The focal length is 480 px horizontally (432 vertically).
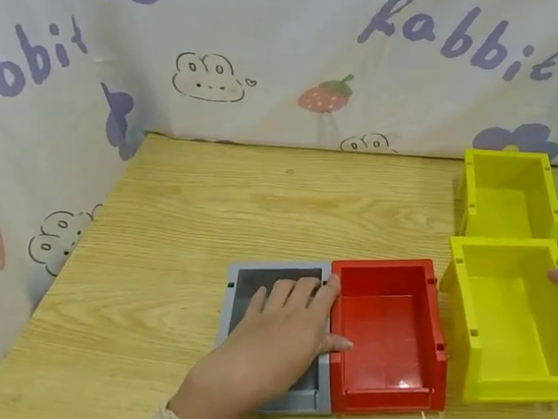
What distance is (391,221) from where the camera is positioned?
61.5cm

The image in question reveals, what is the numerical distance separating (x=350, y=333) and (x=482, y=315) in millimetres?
144

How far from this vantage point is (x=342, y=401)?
0.448 meters

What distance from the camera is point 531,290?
46.8 centimetres

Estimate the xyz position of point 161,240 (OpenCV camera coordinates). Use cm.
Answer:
(-14.5, 4.3, 64.4)

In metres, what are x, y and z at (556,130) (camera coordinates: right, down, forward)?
(0.360, -0.114, 0.578)

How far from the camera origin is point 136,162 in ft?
2.450

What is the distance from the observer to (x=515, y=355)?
1.441 feet

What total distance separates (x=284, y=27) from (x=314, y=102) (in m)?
0.118

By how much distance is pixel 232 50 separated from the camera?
594 millimetres

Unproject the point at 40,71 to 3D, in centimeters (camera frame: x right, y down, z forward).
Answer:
(-24.4, -15.9, 54.8)

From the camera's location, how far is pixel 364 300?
543 mm

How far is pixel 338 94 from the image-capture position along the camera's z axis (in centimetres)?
61.2

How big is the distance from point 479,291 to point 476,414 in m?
0.134

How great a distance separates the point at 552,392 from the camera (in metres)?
0.387
